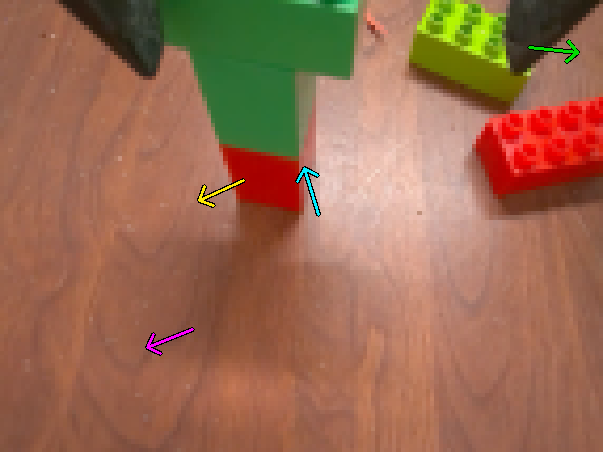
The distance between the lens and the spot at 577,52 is 0.22 meters.
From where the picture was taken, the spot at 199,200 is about 0.19 meters away.
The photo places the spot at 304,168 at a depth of 0.16 meters.
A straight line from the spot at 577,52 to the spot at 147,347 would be 0.28 meters long.
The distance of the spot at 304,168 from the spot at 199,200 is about 0.06 meters.
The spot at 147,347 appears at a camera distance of 0.16 meters.
